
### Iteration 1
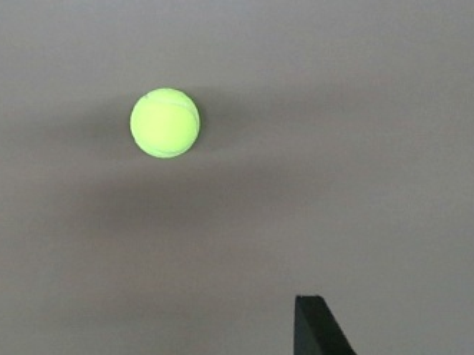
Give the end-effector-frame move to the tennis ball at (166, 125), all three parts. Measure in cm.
0.9 to the right, 1.1 up, 31.8 forward

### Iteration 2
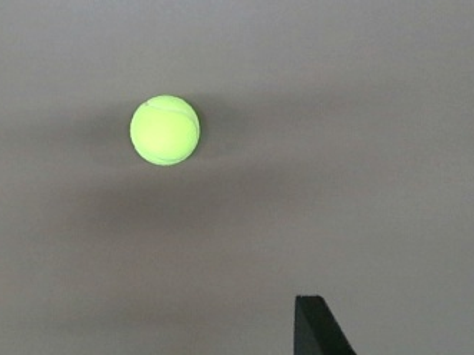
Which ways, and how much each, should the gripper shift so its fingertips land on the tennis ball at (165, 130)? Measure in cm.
0.8 to the right, 0.6 up, 31.7 forward
